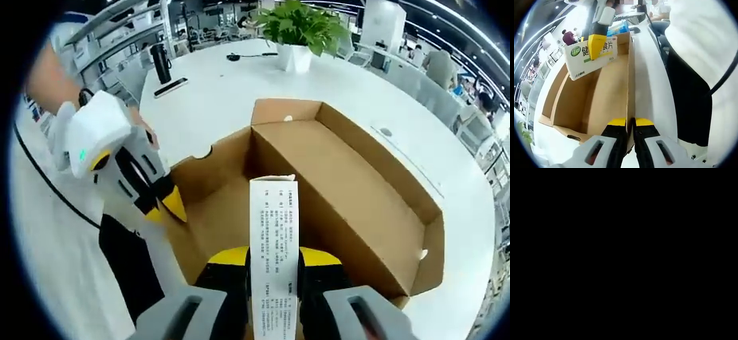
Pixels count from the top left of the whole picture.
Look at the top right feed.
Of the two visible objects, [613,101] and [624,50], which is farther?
[624,50]

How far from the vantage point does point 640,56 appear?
0.870 ft

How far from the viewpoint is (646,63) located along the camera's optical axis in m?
0.239

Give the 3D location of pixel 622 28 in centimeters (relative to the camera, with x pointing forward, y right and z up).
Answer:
(21.2, -1.3, 18.6)

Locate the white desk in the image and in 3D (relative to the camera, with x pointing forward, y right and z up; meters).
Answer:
(654, 90), at (0.182, 0.070, -0.015)

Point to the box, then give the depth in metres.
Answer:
[599, 101], 0.199 metres

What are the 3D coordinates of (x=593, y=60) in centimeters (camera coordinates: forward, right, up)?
(13.2, -6.3, 4.3)

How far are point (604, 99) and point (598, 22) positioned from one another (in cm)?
17.6

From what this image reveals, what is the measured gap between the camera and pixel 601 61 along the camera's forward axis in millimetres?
149

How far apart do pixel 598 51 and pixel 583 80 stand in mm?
130

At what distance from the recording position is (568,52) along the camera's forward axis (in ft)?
0.296

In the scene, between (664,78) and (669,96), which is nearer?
(669,96)

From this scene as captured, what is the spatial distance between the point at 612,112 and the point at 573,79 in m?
0.113

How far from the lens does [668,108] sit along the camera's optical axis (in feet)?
0.485

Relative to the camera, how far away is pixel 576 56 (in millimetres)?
103

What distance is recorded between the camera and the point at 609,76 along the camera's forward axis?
9.47 inches

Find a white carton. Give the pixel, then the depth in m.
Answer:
(589, 59), 0.126 m

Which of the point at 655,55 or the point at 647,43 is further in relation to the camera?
the point at 647,43

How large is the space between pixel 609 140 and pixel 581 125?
0.555 feet

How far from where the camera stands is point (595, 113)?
18.0cm
